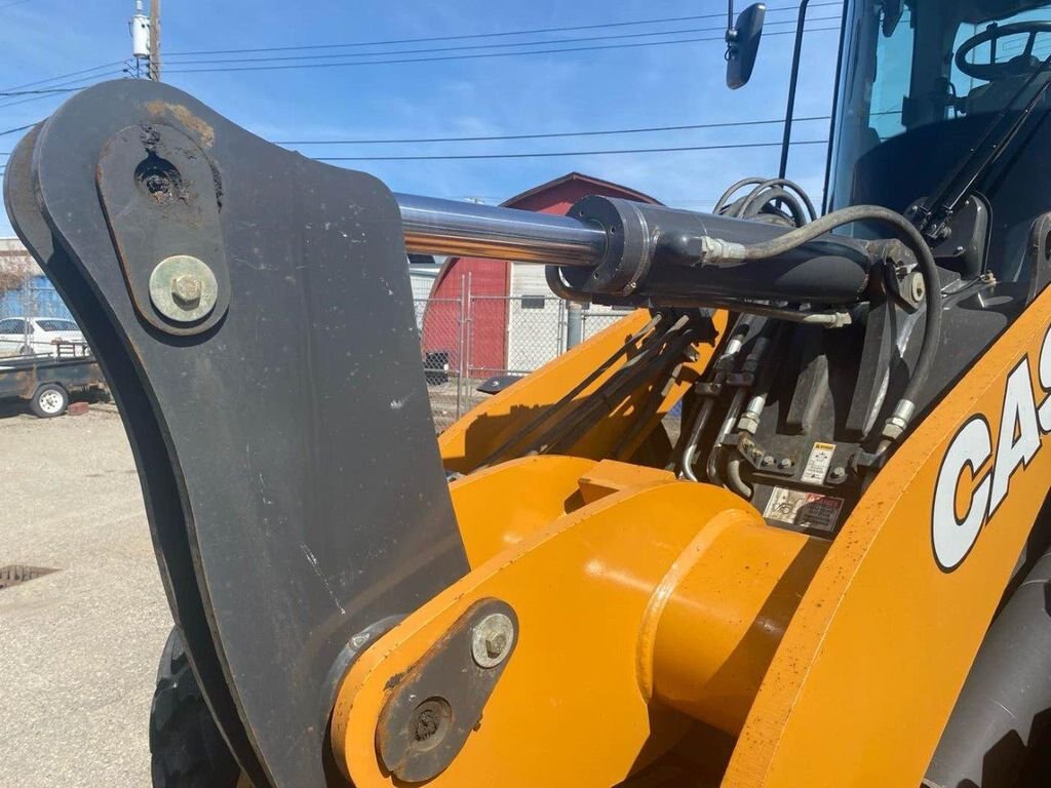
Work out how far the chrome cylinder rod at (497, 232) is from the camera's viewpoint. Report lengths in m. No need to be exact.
about 2.3 m
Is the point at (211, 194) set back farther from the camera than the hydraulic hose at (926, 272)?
nope
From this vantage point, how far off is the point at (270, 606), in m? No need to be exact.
about 1.9 m
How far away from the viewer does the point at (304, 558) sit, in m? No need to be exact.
about 2.0 m
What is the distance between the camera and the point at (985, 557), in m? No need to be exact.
about 2.5 m
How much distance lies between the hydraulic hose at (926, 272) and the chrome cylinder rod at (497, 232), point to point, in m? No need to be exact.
about 1.2 m
